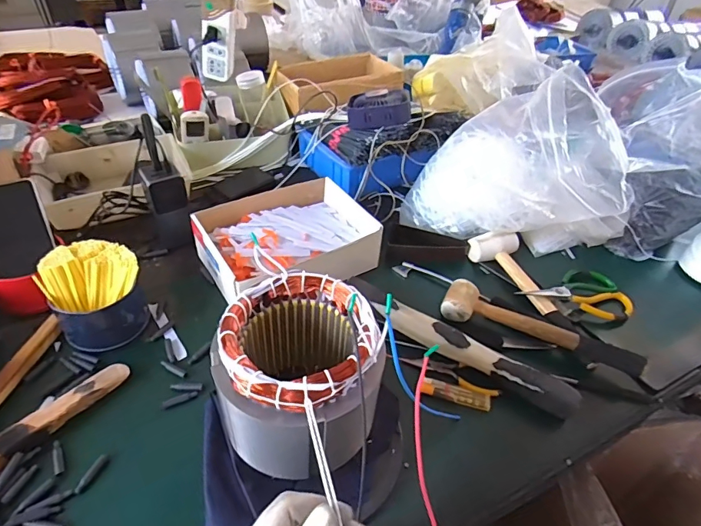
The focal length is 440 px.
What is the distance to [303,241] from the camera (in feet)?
2.213

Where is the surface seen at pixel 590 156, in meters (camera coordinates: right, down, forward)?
(0.387, -0.171, 0.703)

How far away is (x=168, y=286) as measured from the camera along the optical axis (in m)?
0.656

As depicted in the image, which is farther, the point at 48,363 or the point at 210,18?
the point at 210,18

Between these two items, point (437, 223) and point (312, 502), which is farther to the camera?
point (437, 223)

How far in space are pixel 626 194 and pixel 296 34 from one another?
116.1 centimetres

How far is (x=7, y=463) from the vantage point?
433mm

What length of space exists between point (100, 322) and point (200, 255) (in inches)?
7.34

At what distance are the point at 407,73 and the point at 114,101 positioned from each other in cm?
76.8

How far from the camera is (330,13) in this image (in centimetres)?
138.3

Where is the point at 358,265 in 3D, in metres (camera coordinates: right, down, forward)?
(0.013, 0.004, 0.679)

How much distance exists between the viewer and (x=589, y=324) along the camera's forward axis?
0.672m

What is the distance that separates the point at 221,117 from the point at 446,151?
44.7 cm

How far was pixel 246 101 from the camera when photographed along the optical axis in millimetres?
920

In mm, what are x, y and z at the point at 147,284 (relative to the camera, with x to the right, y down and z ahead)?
(-306, 32, 658)

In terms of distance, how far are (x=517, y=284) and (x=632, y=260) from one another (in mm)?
260

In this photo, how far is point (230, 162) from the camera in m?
0.893

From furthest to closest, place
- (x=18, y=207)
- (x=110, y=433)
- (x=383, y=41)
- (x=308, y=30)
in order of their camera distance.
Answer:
(x=383, y=41) → (x=308, y=30) → (x=18, y=207) → (x=110, y=433)

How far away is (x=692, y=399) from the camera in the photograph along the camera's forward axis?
151.3 cm

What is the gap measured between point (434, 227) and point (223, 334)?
0.486 metres

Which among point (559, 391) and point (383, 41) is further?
point (383, 41)

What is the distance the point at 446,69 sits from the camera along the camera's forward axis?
101.7 centimetres

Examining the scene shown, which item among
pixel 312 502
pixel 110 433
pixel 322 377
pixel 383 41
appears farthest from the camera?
pixel 383 41
